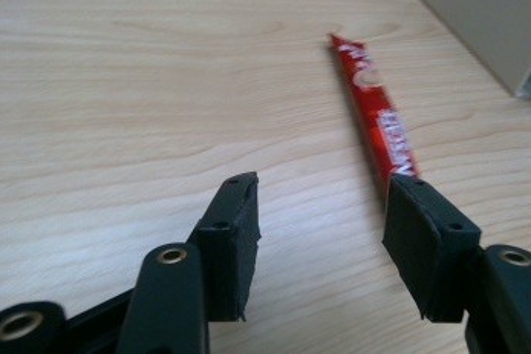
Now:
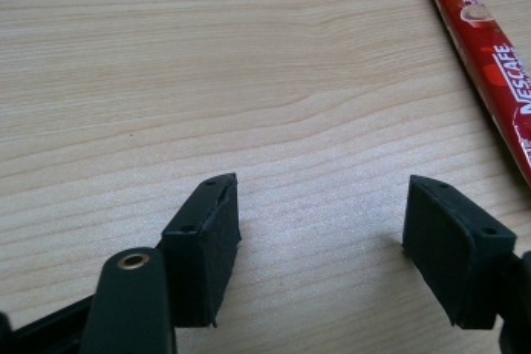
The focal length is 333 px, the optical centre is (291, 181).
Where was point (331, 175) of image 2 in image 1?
hidden
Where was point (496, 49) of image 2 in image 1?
[381, 114]
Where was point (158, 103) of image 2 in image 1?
[47, 149]
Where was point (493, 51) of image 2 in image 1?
[379, 115]
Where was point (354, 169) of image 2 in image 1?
hidden
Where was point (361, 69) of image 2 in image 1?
[266, 122]
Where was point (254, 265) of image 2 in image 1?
hidden
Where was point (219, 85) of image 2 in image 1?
[119, 132]
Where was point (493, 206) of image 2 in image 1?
[374, 256]
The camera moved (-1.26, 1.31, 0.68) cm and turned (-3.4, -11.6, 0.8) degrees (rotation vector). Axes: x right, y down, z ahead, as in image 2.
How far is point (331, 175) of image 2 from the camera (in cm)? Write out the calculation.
Same point in image 1: hidden, so can't triangulate
Depth ≈ 12.4 cm
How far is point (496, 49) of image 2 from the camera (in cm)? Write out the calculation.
Same point in image 1: (381, 114)
Lens distortion: small
With the camera's turn undone = (381, 114) rotated by (3.4, 11.6, -0.8) degrees = (459, 85)
Disparity in x = 459 − 496 = -37 px
Pixels from centre = 459 − 291 = 168 px
Depth = (focal length × move right − pixels from centre × move ahead) / disparity = (333 × (-1.26) − 168 × 0.68) / (-37) = (-419.58 − 114.24) / (-37) = -533.82 / (-37) = 14.4 cm
